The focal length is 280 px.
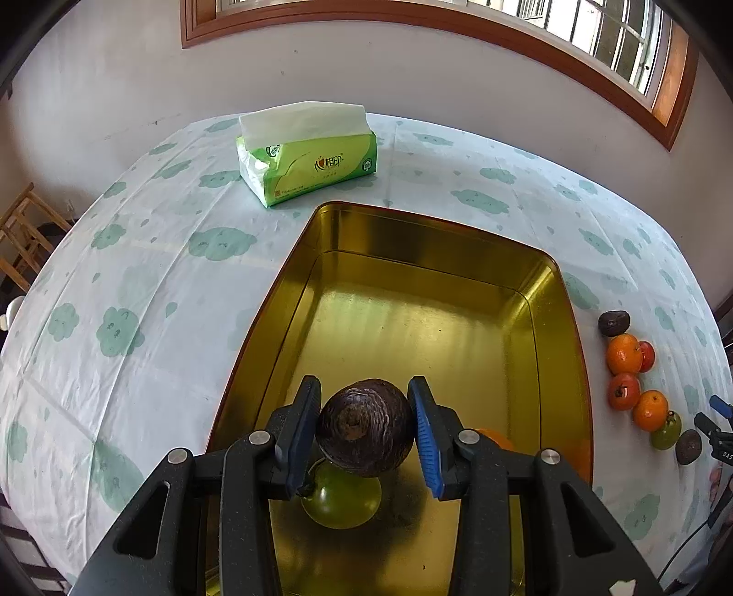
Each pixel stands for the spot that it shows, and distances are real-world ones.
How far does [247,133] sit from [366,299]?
0.189 meters

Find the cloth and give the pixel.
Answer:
(641, 485)

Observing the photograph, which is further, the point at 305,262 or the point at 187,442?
the point at 305,262

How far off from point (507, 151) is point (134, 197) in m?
0.618

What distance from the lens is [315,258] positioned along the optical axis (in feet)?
0.658

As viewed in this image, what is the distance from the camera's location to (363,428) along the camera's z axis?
9.4 cm

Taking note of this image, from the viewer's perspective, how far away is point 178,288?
192mm

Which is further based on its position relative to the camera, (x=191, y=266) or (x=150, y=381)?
(x=191, y=266)

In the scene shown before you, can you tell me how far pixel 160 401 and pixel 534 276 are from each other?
278 mm

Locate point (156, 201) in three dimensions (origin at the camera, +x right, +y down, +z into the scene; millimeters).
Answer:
(-260, -139, 263)

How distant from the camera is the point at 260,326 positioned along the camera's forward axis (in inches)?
5.07

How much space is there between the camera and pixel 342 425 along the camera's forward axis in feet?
0.316

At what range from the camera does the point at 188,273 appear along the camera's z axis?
20.1 cm

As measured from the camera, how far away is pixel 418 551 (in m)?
0.108

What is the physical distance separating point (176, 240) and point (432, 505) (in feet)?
0.975

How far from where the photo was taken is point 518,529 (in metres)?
0.110

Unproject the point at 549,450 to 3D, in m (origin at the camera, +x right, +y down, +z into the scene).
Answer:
(0.055, 0.041, 0.063)

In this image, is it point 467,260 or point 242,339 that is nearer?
point 242,339
